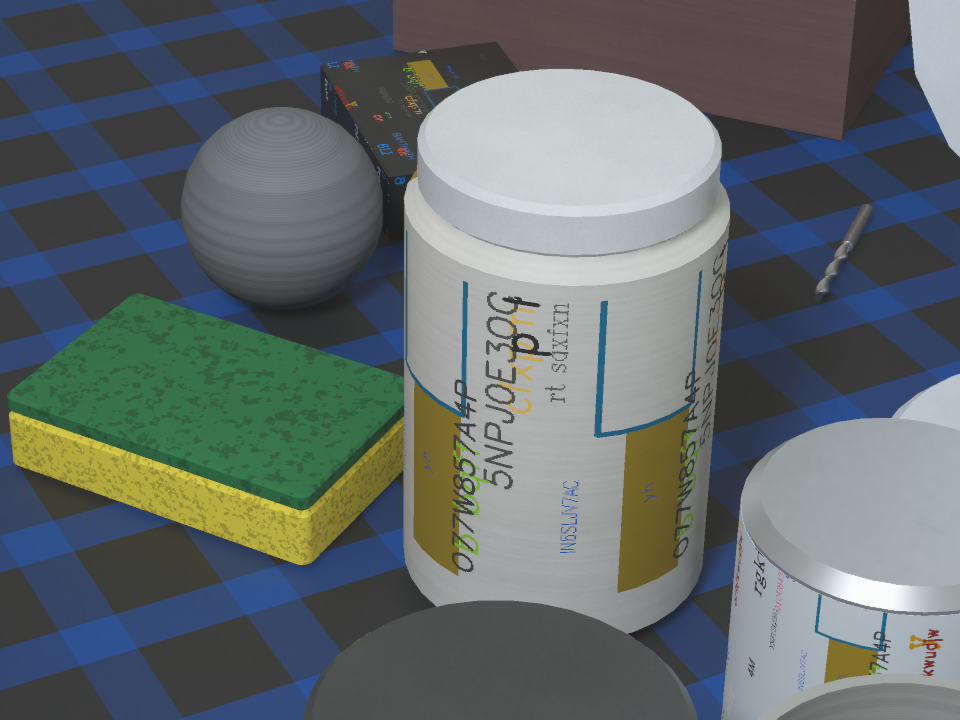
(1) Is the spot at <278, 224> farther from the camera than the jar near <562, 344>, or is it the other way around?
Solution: The spot at <278, 224>
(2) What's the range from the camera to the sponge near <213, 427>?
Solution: Roughly 77.0 cm
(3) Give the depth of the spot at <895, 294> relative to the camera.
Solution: Roughly 89.1 cm
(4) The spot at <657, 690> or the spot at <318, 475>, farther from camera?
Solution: The spot at <318, 475>
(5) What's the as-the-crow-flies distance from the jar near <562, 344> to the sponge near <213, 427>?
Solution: Roughly 14.4 cm
